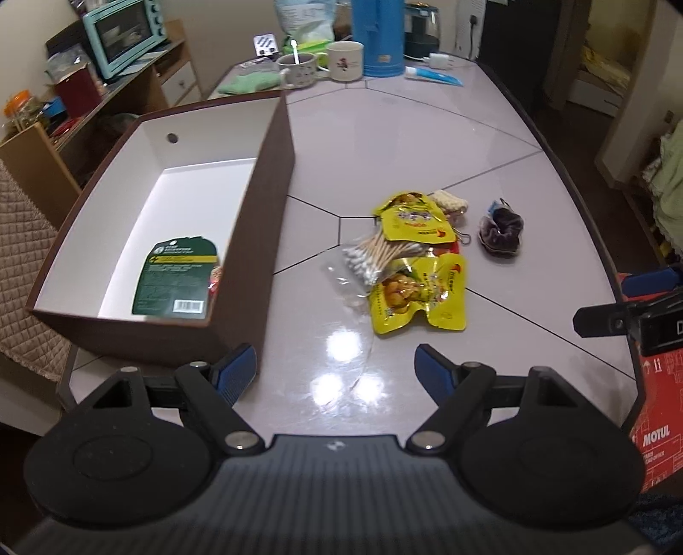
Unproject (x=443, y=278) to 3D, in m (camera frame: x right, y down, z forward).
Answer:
(0.113, 0.007, 0.321)

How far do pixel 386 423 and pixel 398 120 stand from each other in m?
0.49

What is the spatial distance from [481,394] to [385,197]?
0.36 metres

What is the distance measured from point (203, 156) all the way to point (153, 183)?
97 millimetres

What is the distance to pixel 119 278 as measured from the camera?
0.36 meters

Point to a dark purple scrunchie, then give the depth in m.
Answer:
(498, 232), 0.335 m

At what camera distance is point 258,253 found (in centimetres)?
29.2

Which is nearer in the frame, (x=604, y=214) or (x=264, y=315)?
(x=264, y=315)

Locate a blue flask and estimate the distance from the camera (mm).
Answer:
[377,36], 555 mm

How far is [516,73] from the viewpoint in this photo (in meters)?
0.83

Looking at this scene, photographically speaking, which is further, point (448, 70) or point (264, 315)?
point (448, 70)

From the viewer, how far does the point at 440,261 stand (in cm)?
32.6

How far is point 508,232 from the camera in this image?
13.10 inches

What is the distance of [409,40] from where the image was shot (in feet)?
2.17

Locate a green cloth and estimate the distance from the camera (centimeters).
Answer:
(251, 82), 60.6 centimeters

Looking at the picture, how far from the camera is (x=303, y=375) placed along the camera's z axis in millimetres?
290

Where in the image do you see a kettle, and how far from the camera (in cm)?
[420, 27], 64.2 cm

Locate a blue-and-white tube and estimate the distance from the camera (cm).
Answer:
(431, 77), 61.3 cm

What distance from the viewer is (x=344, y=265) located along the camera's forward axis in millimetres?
356

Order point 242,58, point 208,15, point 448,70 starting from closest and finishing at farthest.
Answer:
point 448,70
point 208,15
point 242,58

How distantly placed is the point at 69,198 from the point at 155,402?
3.141ft

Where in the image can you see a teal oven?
[123, 34]

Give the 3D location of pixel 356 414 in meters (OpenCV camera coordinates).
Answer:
(0.019, 0.129, 0.267)
